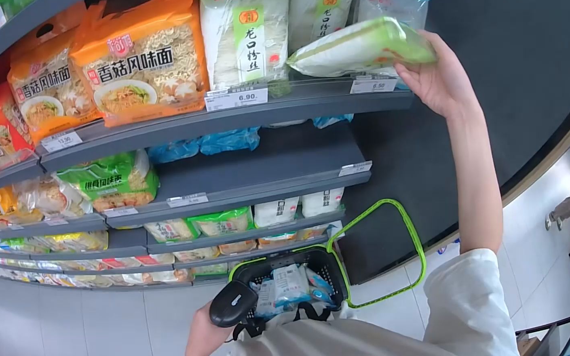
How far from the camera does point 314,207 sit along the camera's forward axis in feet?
2.943

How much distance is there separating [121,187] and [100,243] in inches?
19.50

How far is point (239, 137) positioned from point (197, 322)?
0.493 metres

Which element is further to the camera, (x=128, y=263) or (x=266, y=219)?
(x=128, y=263)

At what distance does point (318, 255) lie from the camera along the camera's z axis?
124.3cm

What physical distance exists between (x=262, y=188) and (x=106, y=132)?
0.421 metres

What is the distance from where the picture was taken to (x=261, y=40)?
31.7 cm

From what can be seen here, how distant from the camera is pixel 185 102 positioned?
351 millimetres

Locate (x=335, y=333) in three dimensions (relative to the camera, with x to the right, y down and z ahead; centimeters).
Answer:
(8.7, 27.0, 35.9)

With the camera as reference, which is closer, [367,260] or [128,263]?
[128,263]

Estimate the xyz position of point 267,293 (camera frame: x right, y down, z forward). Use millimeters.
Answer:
(-95, 626, 1239)

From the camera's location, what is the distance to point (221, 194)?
0.640 meters

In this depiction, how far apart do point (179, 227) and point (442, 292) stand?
77.1 centimetres

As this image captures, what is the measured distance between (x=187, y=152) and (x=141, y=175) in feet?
0.576

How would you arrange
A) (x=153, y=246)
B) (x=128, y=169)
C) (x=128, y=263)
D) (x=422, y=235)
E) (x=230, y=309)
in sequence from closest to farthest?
(x=230, y=309) → (x=128, y=169) → (x=422, y=235) → (x=153, y=246) → (x=128, y=263)

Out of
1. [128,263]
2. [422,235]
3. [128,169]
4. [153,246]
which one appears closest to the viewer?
[128,169]

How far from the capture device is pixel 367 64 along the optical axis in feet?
1.011

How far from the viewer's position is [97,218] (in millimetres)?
568

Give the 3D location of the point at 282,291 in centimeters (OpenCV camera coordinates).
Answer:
(-1.2, 56.1, 113.5)

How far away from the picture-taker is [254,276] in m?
1.291

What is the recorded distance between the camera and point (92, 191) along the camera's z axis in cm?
48.3

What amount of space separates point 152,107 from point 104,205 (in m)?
0.406
